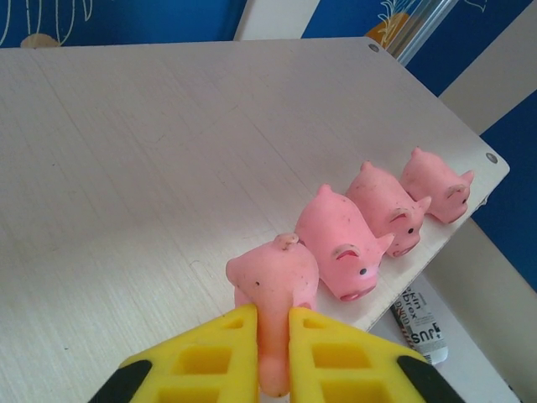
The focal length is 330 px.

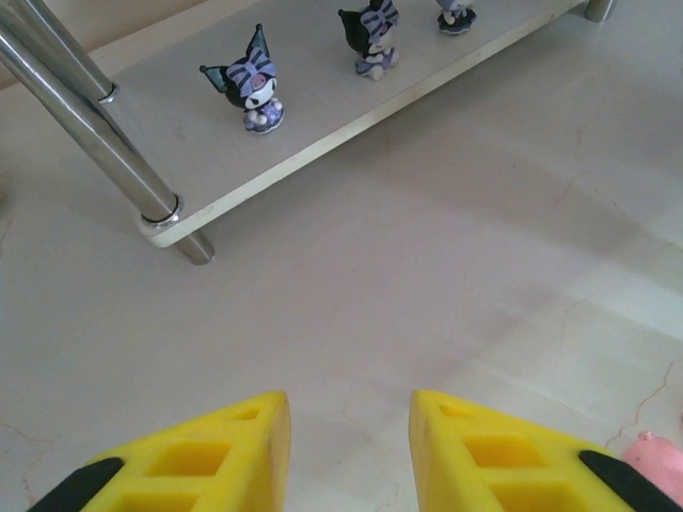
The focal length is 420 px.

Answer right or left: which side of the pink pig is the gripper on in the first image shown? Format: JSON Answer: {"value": "left"}
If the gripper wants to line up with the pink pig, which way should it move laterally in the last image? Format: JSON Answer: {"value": "right"}
